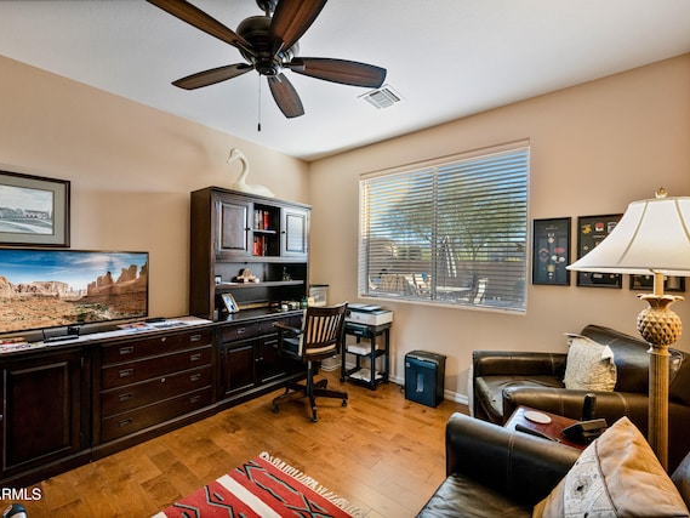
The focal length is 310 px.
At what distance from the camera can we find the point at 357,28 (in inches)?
75.4

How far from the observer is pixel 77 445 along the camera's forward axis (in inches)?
83.5

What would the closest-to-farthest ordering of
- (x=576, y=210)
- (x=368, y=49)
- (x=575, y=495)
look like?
1. (x=575, y=495)
2. (x=368, y=49)
3. (x=576, y=210)

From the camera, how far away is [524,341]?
2782 mm

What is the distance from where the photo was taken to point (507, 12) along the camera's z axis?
1786mm

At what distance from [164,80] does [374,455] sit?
3.34m

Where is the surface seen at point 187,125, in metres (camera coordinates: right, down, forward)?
(-1.63, -1.38, 3.17)

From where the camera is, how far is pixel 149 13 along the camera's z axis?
1790mm

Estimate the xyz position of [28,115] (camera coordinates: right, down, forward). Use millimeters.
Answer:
(-2370, -1071, 2286)

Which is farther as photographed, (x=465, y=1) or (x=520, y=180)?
(x=520, y=180)

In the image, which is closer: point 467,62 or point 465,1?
point 465,1

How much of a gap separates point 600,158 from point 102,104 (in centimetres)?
412

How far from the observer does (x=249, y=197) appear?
10.7ft

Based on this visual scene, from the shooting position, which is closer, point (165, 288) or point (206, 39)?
point (206, 39)

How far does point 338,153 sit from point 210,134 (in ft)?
5.28

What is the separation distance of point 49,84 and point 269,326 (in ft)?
8.91

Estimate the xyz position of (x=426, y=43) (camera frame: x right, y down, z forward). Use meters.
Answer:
(0.53, -1.42, 2.04)

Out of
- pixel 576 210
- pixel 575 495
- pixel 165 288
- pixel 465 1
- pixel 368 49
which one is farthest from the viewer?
pixel 165 288

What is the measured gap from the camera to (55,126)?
2401mm

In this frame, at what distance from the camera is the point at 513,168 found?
2.89m

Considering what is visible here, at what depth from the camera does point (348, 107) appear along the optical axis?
9.47 feet

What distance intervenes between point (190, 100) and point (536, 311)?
11.8 feet

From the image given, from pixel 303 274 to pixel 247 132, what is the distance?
1802mm
